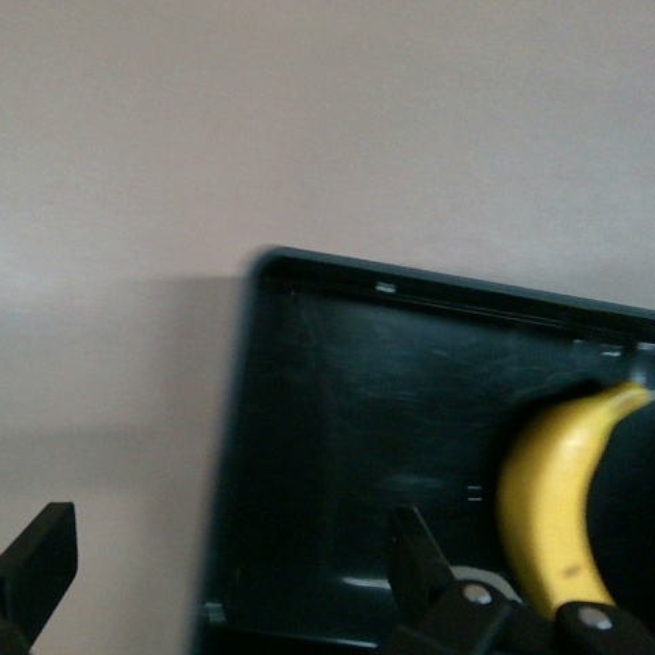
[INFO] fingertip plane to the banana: 120 mm
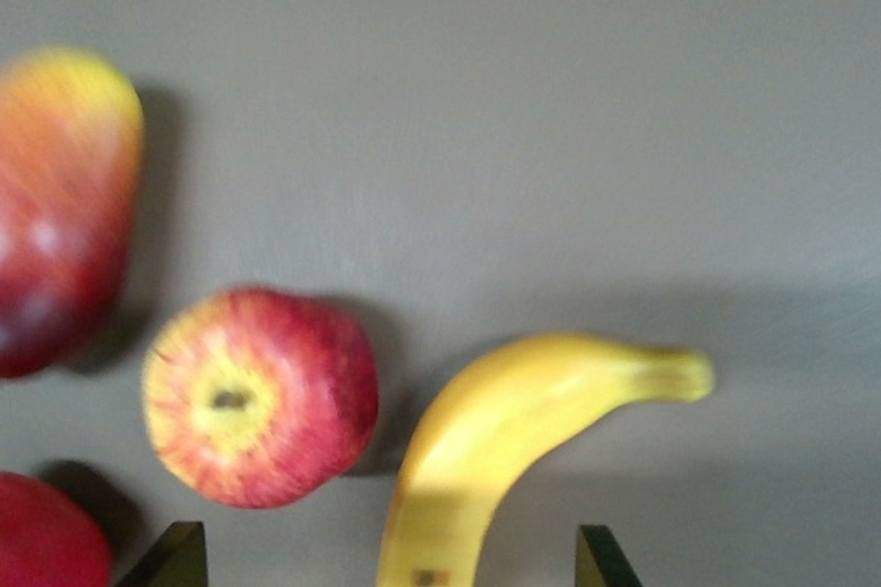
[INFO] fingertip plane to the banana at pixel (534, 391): 35 mm
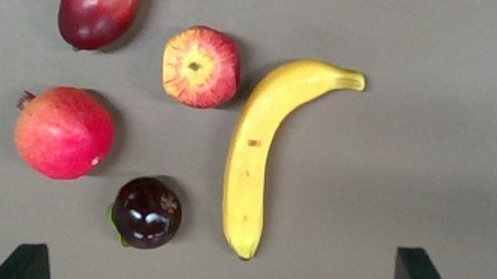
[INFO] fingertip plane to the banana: 336 mm
